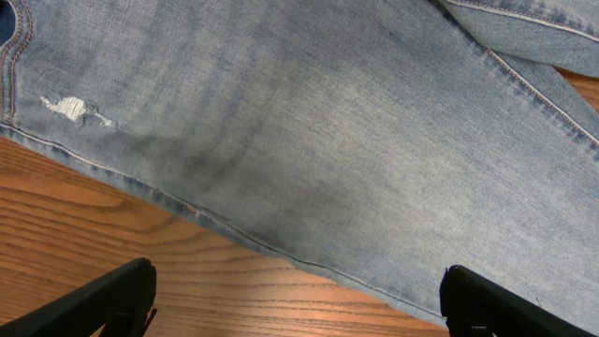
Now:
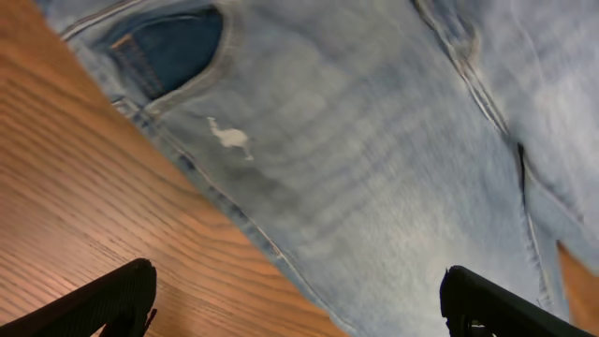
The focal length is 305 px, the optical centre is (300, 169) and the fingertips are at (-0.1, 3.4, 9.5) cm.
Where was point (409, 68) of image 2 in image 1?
out of view
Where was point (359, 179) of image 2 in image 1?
[235, 97]
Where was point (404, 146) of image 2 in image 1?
[265, 39]
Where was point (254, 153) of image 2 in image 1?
[105, 115]
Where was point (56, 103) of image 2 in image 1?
out of view
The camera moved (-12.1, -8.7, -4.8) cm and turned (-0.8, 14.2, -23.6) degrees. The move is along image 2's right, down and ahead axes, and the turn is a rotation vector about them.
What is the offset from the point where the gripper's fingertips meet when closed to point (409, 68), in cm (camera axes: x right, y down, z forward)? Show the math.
Match in image 1: out of view, so can't triangulate
Depth by eye ≈ 23.4 cm
Right of the camera = (x - centre x) × depth / focal length = (409 - 300) × 23.4 / 305 = 8.4 cm
Down from the camera = (y - centre y) × depth / focal length = (68 - 169) × 23.4 / 305 = -7.7 cm
From the fingertips = (right, down, depth) - fingertips = (8.4, -7.7, 23.4) - (-0.1, 3.4, 9.5) = (8.5, -11.1, 13.9) cm
Between the fingers? no
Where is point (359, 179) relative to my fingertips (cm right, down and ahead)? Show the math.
Match in image 1: (235, 97)
Lens distortion: small
With the camera's turn undone = (235, 97) rotated by (0.8, -14.2, 23.6) degrees = (191, 49)
Parallax in x = 191 - 359 = -168 px
Pixels from centre = 191 - 300 = -109 px
Depth = (focal length × move right - pixels from centre × move ahead) / parallax = (305 × (-12.1) - (-109) × (-4.8)) / (-168) = (-3690.5 - 523.2) / (-168) = -4213.7 / (-168) = 25.1 cm
Right of the camera = (x - centre x) × depth / focal length = (359 - 300) × 25.1 / 305 = 4.9 cm
Down from the camera = (y - centre y) × depth / focal length = (179 - 169) × 25.1 / 305 = 0.8 cm
From the fingertips = (right, down, depth) - fingertips = (4.9, 0.8, 25.1) - (-0.1, 3.4, 9.5) = (5.0, -2.6, 15.6) cm
Between the fingers? no
